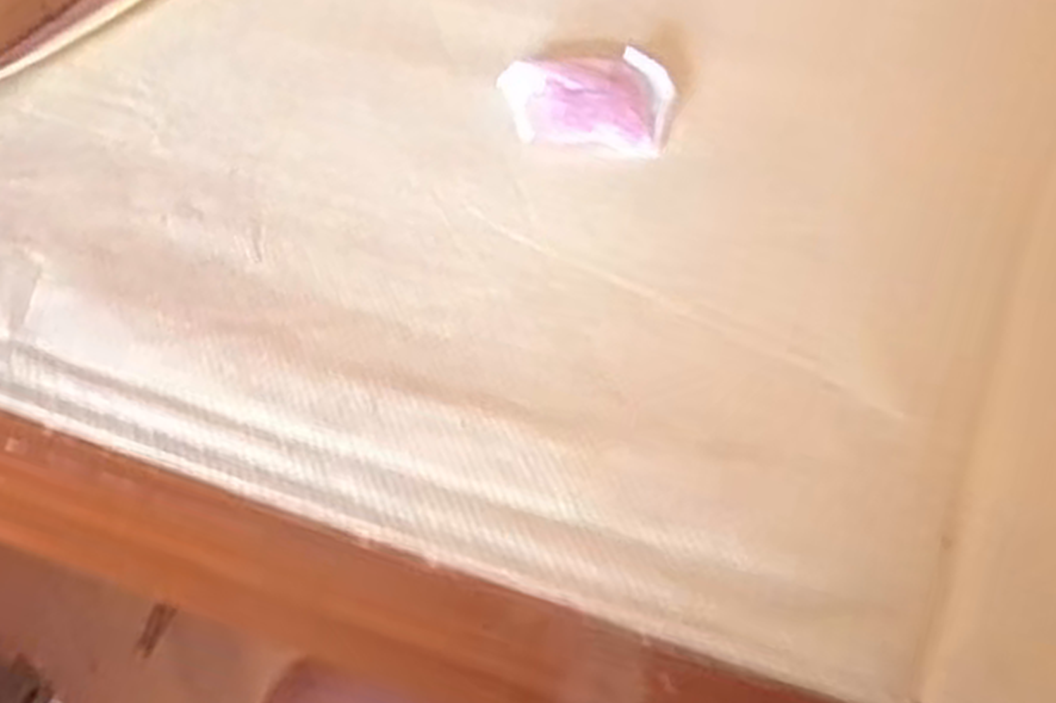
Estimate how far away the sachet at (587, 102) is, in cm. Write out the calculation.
Endpoints: (497, 83), (675, 108)
True size ≈ 4.5 cm
Size in the image = √((675 − 497)² + (108 − 83)²) = 180 px
Focal length ≈ 1200 px
Distance = focal length × true size ÷ size in the image = 1200 × 4.5 ÷ 180 = 30.0 cm
